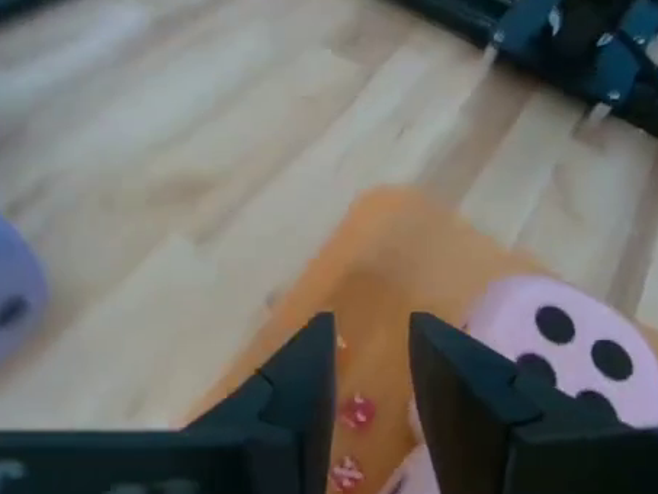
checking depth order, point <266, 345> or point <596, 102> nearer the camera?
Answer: point <266, 345>
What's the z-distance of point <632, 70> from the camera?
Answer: roughly 40.2 centimeters
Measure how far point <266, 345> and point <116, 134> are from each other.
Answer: roughly 18.2 centimeters
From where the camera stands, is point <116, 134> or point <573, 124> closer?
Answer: point <116, 134>
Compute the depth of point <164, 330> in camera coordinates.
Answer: roughly 25.1 centimeters
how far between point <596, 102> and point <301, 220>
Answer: roughly 28.2 centimeters
